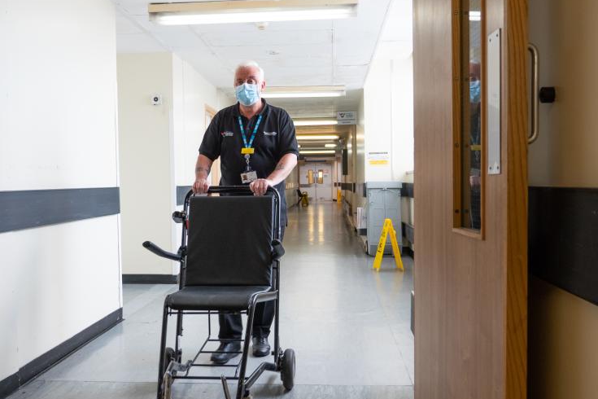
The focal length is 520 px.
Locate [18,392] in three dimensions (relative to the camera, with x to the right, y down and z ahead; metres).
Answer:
(-1.47, 1.01, 2.65)

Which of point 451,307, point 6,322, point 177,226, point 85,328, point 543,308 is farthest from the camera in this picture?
point 177,226

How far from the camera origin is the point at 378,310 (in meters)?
4.32

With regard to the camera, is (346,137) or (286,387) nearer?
(286,387)

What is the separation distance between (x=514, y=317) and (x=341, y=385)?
1830mm

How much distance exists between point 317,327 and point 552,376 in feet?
9.32

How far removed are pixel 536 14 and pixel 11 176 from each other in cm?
258

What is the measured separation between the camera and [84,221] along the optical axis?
11.7ft

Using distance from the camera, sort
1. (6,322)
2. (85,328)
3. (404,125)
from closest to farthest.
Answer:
1. (6,322)
2. (85,328)
3. (404,125)

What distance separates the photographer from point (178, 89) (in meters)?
5.94

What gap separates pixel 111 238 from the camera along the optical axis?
3993 millimetres

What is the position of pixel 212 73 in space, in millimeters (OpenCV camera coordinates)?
(-1186, -1720, 7088)

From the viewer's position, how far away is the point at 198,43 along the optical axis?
5443 millimetres

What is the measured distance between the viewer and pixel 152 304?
15.3 feet

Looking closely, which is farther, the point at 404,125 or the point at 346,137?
the point at 346,137

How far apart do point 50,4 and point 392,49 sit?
14.0ft

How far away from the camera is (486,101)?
3.92 ft

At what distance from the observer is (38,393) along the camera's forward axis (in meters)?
2.62

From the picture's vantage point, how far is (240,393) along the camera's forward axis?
86.1 inches

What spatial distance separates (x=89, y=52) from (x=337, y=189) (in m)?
26.5

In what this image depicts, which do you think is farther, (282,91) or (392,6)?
(282,91)

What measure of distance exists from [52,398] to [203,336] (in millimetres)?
1195

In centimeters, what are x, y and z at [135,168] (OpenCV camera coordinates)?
(-181, -34, 566)
